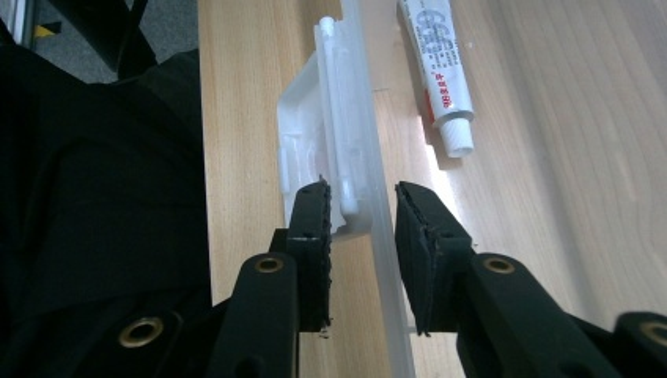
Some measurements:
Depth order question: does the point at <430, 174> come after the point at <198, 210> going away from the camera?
no
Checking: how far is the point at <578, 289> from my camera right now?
16.5cm
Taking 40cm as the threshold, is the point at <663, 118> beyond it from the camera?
no
